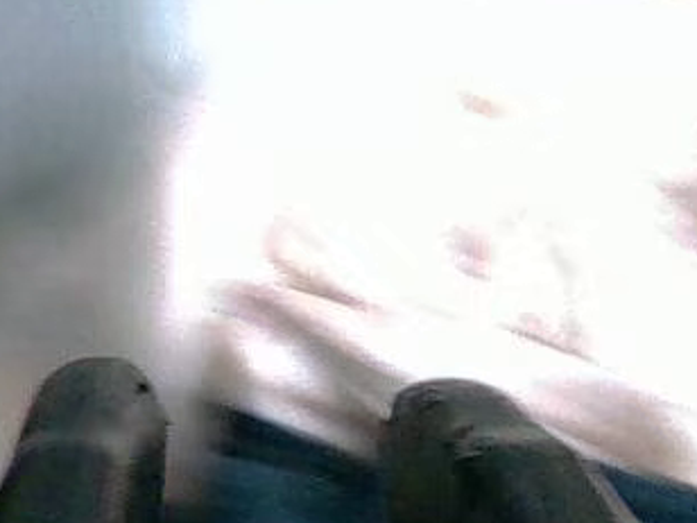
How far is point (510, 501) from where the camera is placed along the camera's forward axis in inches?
2.82

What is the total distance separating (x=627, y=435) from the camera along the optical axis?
0.463 ft

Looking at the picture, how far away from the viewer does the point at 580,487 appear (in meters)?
0.07

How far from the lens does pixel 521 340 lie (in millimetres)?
151

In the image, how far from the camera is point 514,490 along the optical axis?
0.239 feet

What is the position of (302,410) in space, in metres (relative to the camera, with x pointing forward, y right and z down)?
(0.132, -0.007, 0.022)

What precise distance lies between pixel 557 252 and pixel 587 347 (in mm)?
19

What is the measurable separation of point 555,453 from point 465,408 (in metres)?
0.01

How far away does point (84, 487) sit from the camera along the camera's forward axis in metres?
0.06

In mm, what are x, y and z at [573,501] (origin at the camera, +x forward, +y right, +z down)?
(69, 16, 18)

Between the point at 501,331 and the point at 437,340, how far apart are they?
0.035ft

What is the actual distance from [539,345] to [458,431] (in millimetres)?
72

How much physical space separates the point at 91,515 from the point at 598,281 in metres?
0.12

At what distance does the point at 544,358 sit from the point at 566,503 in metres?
0.08

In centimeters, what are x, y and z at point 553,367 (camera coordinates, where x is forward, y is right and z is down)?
(14.7, 3.1, 1.7)

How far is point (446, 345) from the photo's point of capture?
149 mm

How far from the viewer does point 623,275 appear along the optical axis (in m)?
0.16

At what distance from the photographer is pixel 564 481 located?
72 millimetres
